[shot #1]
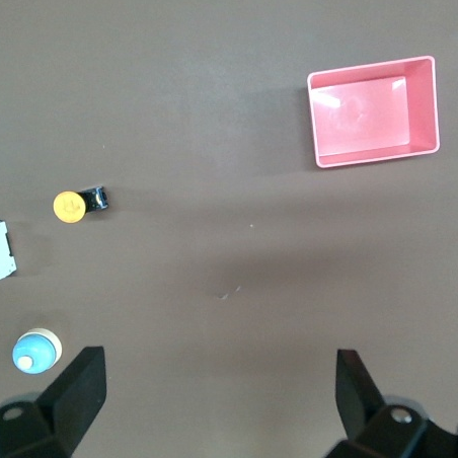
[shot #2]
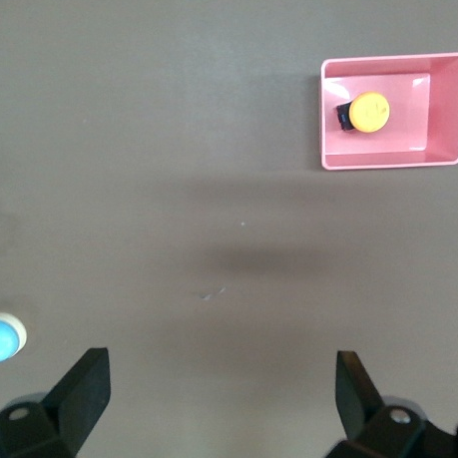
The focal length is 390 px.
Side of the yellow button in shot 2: right.
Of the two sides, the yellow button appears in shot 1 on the left.
